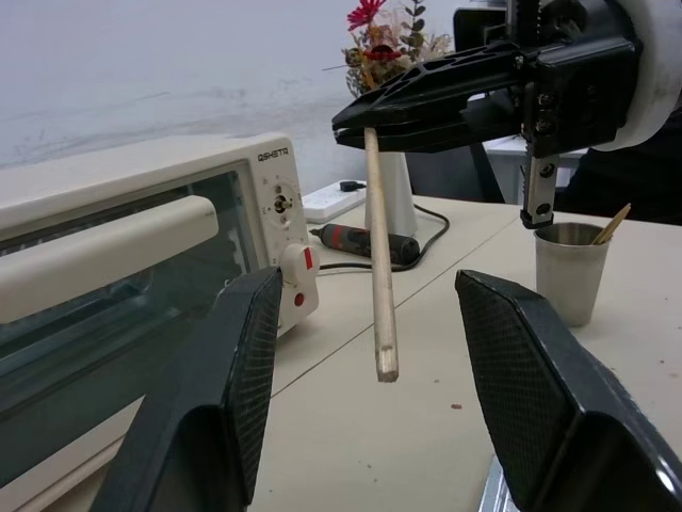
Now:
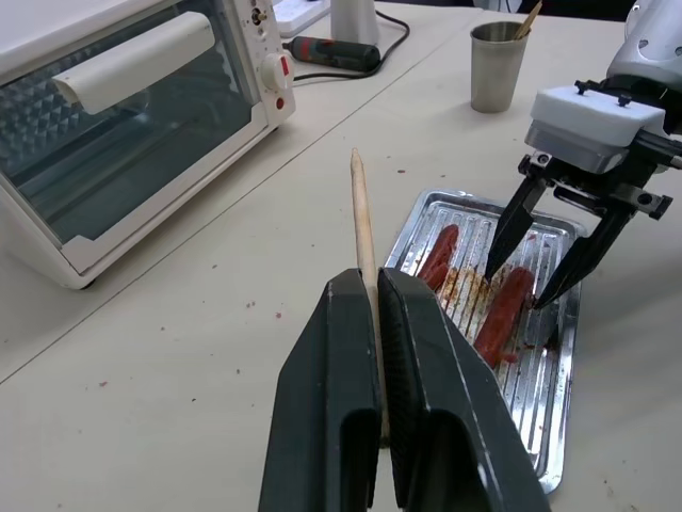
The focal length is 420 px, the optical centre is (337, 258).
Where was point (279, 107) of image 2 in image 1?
[298, 303]
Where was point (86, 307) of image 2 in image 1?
out of view
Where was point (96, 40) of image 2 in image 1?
[51, 222]
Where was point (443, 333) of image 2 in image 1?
on the gripper
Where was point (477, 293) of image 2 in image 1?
out of view
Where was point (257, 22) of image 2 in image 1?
[280, 210]
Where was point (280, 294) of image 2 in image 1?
out of view
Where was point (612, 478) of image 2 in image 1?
out of view
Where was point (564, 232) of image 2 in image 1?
out of view
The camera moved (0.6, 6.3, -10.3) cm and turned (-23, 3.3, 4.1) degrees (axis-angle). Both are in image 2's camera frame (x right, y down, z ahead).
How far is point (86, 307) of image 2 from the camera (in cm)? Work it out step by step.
Same point in image 1: out of view, so can't triangulate
Estimated depth ≈ 36.6 cm
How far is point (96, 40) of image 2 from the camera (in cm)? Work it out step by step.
Same point in image 1: (51, 222)
Lens distortion: small
With the camera's turn undone = (51, 222) rotated by (23, -3.3, -4.1) degrees = (-32, 56)
Parallax in x = -32 - 96 = -128 px
Pixels from centre = -32 - 337 = -369 px
Depth = (focal length · move right - pixels from centre · move ahead) / parallax = (420 · 0.6 - (-369) · (-10.3)) / (-128) = (252 - 3800.7) / (-128) = -3548.7 / (-128) = 27.7 cm
